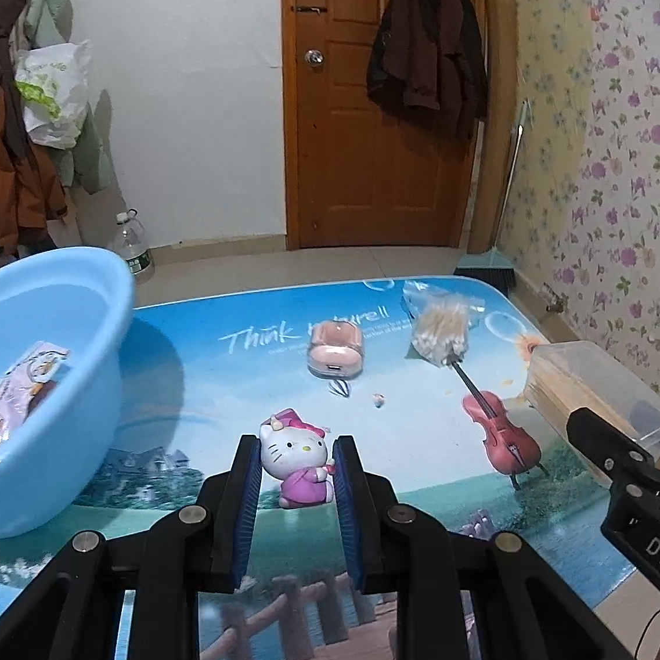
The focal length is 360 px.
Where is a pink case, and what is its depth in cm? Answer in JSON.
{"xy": [334, 353], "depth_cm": 25.5}
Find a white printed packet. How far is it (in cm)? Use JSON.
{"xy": [6, 408], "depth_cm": 18.9}
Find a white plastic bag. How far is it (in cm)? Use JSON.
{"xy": [60, 120], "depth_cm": 70.2}
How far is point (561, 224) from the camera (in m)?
1.043
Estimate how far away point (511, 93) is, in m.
1.020
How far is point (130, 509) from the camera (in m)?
0.184
